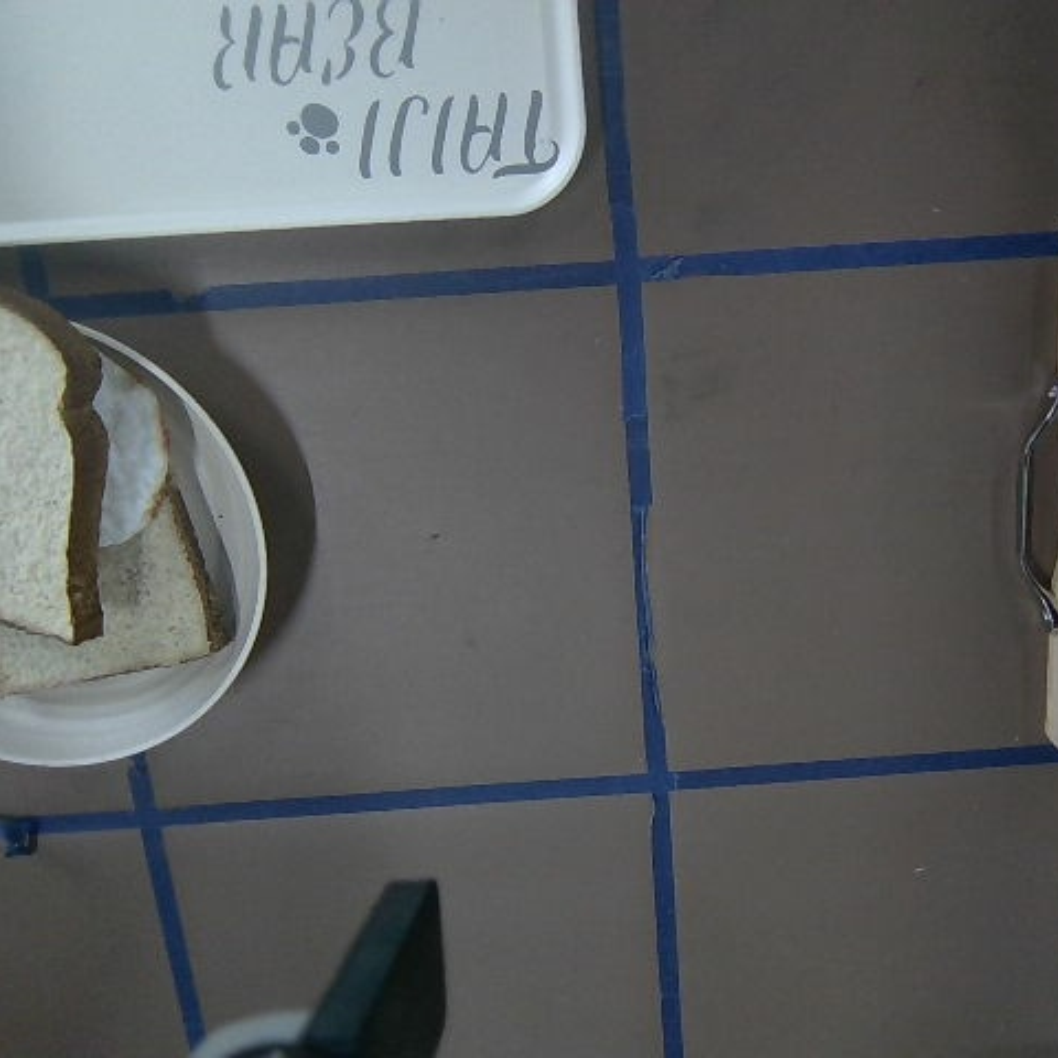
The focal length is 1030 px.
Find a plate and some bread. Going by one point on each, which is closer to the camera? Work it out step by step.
Plate: at (95, 721), depth ≈ 46.0 cm
Bread: at (31, 373), depth ≈ 38.0 cm
Depths: 38.0 < 46.0
Closer to the camera: bread
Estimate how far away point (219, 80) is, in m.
0.40
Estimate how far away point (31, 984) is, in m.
0.51
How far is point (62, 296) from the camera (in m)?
0.43
